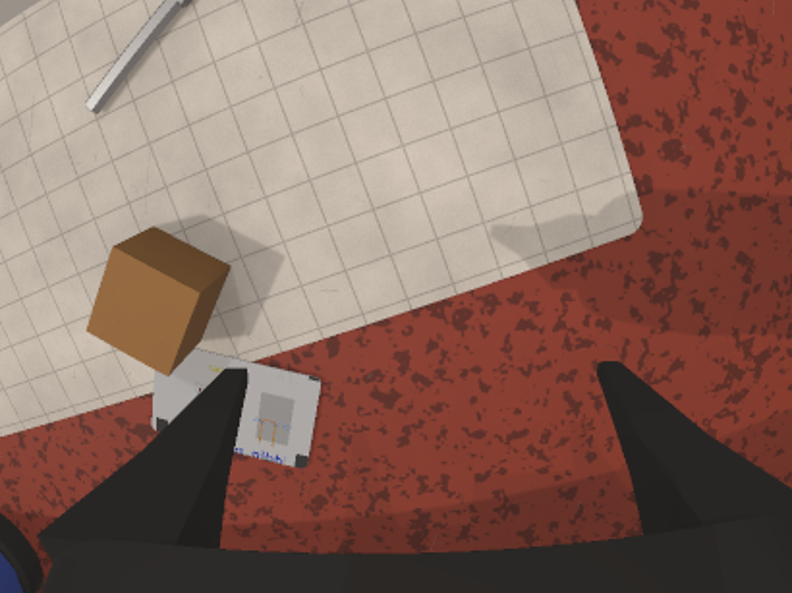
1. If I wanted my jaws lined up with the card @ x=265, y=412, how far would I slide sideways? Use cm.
Roughly 7.2 centimeters to the left.
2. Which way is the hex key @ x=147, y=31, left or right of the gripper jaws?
Left for the hex key @ x=147, y=31.
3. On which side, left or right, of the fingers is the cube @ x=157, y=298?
Pretty sure it's left.
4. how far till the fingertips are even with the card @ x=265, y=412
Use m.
About 0.099 meters, forward only.
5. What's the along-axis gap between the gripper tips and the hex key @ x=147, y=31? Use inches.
Still 5.6 inches.
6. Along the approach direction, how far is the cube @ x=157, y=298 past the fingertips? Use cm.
I'd say 7.9 centimeters.
